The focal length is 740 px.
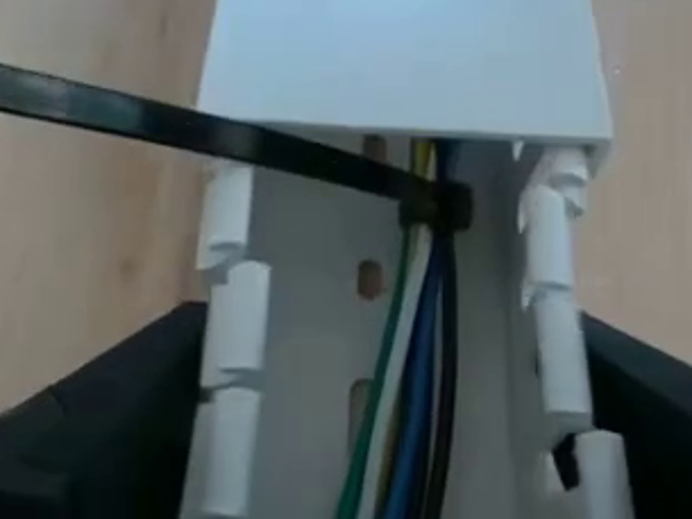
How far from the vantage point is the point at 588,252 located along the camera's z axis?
149 mm

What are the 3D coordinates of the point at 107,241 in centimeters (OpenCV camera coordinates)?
(-4.7, -0.4, 14.3)

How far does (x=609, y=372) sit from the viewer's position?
8.6cm

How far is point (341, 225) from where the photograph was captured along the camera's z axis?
0.472 feet

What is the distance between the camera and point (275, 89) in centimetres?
9.2

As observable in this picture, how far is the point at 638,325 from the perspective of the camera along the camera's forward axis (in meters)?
0.143

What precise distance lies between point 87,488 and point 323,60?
0.059 meters

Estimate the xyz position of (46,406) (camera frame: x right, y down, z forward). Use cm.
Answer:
(-2.9, 1.4, 7.1)

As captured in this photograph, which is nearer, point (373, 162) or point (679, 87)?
point (373, 162)

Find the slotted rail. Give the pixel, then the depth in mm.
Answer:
(296, 366), 132 mm

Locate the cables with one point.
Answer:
(420, 363)

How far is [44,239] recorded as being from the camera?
0.142 m

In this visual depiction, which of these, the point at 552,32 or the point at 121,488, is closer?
the point at 121,488

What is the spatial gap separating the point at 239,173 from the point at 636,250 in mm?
92

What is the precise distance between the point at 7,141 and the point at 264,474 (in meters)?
0.089

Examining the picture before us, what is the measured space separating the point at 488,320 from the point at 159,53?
0.312 ft

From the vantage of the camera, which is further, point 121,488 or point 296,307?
point 296,307

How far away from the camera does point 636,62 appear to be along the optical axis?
17.2 centimetres

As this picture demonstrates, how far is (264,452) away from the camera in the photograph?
0.125 meters
